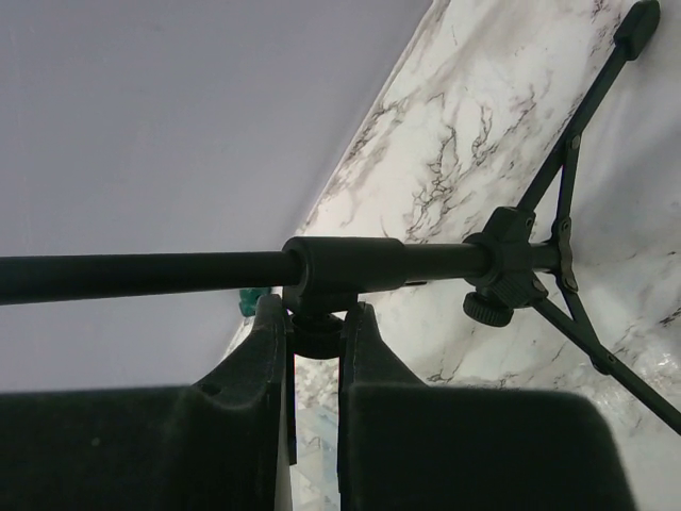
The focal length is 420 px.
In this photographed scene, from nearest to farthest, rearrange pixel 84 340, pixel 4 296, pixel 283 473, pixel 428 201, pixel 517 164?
pixel 283 473, pixel 4 296, pixel 517 164, pixel 428 201, pixel 84 340

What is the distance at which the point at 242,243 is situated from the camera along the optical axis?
44.2cm

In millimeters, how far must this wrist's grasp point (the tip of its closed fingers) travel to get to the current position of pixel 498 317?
81

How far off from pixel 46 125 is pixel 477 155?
0.275m

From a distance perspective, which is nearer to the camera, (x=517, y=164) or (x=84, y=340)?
(x=517, y=164)

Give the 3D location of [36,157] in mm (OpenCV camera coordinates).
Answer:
(-208, -68, 280)

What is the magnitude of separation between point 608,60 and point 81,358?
59.3 centimetres

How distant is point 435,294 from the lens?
0.944 feet

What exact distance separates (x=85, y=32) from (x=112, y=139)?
0.076 metres

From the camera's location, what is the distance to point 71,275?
0.090 metres

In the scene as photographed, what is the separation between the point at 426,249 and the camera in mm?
154

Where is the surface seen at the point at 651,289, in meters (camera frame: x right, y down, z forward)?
(0.137, 0.014, 0.183)

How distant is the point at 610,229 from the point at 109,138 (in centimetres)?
31.3

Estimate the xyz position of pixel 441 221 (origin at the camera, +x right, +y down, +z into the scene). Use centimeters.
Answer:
(6.6, -2.4, 28.3)

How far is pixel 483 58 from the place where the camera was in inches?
9.91

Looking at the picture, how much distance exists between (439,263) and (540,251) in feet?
0.200

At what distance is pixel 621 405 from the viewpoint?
19.4 cm

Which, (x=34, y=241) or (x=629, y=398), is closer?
(x=629, y=398)

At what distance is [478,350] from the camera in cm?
25.9

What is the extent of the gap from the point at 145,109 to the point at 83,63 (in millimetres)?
44

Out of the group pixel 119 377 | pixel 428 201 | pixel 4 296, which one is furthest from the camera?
pixel 119 377

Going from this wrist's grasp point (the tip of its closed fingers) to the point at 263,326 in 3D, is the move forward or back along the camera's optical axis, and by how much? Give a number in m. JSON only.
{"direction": "back", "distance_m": 0.036}

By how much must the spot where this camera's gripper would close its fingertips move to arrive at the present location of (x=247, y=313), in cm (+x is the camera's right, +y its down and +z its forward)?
(-11.1, 4.8, 36.0)

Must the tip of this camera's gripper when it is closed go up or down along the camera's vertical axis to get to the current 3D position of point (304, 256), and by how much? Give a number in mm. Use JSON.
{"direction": "up", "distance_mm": 20}

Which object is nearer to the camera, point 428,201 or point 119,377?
point 428,201

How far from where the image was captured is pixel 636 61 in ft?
0.610

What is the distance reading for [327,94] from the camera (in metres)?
0.324
